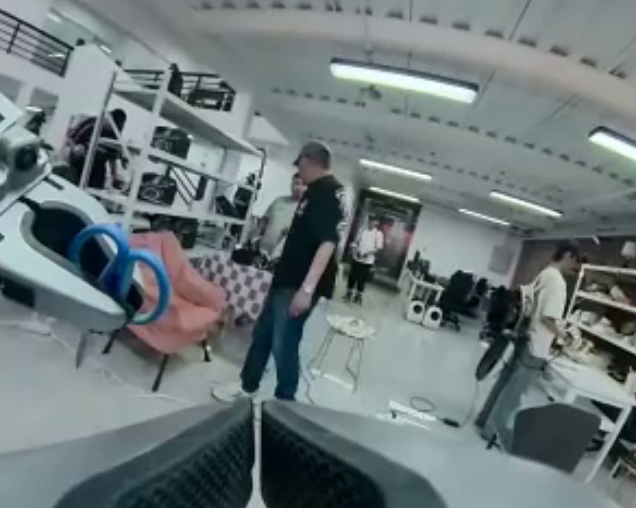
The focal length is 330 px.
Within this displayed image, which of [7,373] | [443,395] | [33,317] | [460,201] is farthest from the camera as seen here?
[460,201]

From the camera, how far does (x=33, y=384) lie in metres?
2.177

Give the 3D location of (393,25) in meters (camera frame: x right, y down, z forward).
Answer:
(1.027, -2.778, 3.578)

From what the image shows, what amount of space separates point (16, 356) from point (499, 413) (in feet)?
18.160

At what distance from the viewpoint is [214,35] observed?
4.259 meters

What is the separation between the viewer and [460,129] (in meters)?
6.319

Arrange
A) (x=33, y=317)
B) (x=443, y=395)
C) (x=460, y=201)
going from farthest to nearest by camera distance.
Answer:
(x=460, y=201) → (x=443, y=395) → (x=33, y=317)

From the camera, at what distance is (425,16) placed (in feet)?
11.095

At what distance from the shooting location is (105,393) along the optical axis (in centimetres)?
254.8

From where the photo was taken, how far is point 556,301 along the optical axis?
11.802ft

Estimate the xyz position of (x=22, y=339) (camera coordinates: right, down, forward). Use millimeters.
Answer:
(-3109, 991, 2631)

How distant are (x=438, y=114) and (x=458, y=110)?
0.498 meters

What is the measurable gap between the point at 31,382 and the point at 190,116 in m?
3.646

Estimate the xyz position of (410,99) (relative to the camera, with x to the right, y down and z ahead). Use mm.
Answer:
(1770, -2789, 5714)

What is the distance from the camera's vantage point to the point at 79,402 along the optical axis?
228.9 centimetres

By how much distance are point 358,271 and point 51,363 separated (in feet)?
23.876

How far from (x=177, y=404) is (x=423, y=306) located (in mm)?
8335

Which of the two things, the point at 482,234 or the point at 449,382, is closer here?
the point at 449,382

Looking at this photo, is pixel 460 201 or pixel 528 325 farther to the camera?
pixel 460 201

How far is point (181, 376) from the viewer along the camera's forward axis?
10.934 feet

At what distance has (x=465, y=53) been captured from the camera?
11.421 feet

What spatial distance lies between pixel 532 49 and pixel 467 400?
498.0 centimetres

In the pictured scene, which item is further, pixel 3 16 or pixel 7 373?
pixel 3 16
